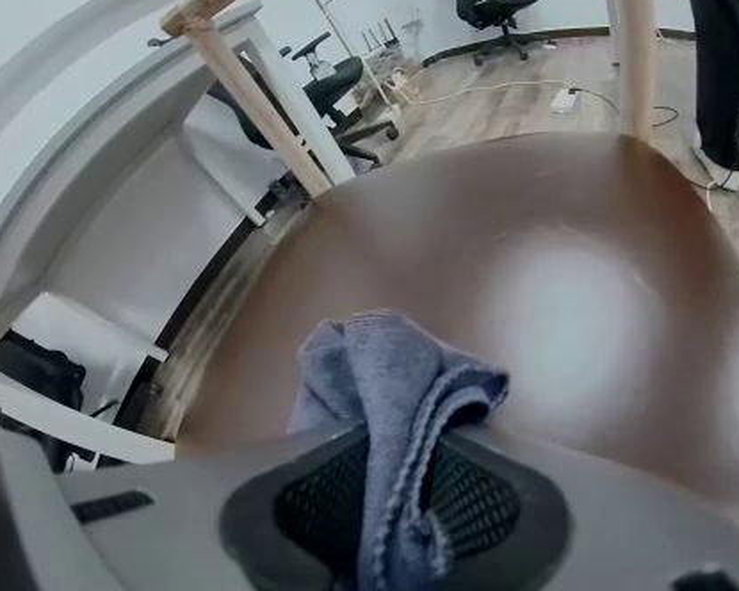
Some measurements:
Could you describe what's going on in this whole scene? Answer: A gripper holds a bluish-grey cloth over a glossy brown surface with wooden posts at its far corners. White furniture stands to the left, and black office chairs sit further back. Cables run across a wood-look floor near a pale wall.
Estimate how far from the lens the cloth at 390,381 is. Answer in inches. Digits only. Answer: 3.7
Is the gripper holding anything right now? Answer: Yes, it is holding a bluish-grey piece of fabric with a stitched edge.
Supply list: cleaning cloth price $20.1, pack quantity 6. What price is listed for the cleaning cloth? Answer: $20.1
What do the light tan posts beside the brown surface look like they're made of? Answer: Wood
